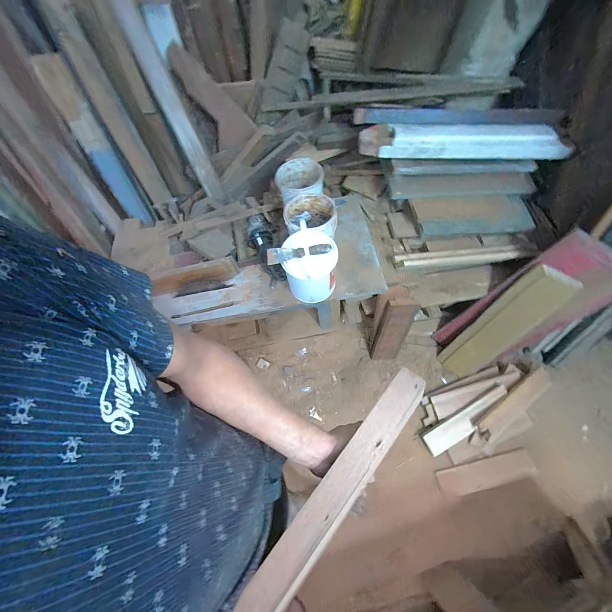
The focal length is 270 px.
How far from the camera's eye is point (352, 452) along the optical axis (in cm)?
42.4

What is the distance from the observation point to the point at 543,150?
1.025 meters

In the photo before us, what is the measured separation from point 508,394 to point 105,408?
1587 millimetres

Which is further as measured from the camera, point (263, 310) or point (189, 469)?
point (263, 310)

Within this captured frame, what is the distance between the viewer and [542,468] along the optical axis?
4.092 feet

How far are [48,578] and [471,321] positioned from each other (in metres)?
1.449

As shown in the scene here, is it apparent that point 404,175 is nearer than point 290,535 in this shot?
No

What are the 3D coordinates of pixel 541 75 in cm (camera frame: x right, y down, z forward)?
(86.3, -84.5, 100.6)

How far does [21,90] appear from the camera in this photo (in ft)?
3.196

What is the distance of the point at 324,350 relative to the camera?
4.885 feet

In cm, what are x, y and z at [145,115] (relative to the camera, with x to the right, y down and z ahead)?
(-67.1, -79.7, 114.7)

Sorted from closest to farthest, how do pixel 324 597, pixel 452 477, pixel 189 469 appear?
pixel 189 469 → pixel 324 597 → pixel 452 477

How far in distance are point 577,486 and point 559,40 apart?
175.4 centimetres

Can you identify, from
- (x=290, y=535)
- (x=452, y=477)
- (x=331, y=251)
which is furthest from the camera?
(x=452, y=477)

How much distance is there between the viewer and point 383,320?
1.195 m

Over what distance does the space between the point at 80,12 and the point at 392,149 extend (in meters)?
1.108

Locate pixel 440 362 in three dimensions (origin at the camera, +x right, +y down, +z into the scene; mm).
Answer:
(692, 290, 1413)

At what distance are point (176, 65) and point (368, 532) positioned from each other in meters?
2.385

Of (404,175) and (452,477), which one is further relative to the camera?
(452,477)

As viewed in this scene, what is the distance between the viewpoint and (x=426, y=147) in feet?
3.300

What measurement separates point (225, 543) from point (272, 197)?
4.480ft

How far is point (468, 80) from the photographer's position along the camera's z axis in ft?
3.351

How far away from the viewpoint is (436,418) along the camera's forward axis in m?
1.308
